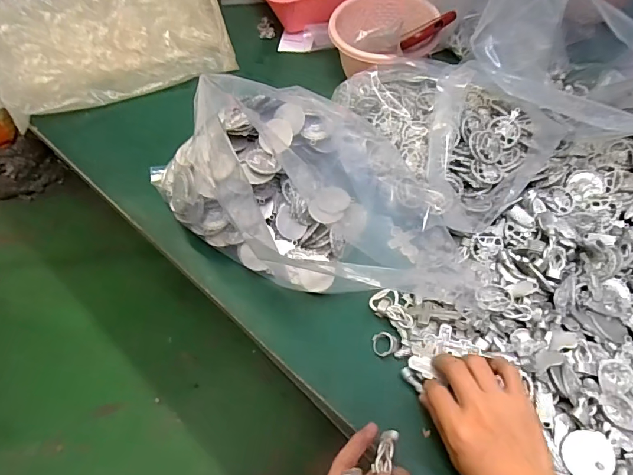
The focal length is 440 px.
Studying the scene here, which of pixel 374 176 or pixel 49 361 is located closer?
pixel 374 176

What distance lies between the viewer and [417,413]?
39.0 centimetres

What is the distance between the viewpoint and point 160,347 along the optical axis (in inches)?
45.76

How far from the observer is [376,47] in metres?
0.58

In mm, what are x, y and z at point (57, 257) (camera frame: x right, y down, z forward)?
(-753, 59, 1280)

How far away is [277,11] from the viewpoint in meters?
0.74

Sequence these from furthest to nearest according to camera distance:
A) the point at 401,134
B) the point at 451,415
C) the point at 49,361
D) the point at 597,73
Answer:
1. the point at 49,361
2. the point at 597,73
3. the point at 401,134
4. the point at 451,415

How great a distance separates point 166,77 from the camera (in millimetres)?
664

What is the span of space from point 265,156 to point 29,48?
1.473 feet

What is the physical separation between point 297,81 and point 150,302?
0.78 m

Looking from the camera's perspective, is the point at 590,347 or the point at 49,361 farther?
the point at 49,361

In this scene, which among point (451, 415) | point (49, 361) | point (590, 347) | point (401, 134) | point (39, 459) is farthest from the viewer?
point (49, 361)

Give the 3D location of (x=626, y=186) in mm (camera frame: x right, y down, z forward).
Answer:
(320, -52, 454)

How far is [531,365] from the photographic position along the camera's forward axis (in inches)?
15.03

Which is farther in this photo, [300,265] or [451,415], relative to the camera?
[300,265]

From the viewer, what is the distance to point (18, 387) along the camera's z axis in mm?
1095

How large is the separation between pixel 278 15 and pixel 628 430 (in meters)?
0.73

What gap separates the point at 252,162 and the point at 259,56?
12.47 inches

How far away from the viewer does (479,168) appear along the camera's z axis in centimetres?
45.6

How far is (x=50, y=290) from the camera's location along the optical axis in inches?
48.03

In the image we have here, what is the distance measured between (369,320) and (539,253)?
176mm

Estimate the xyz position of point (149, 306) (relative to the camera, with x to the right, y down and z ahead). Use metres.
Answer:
(-0.446, 0.186, 1.177)

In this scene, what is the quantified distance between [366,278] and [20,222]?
133.1cm
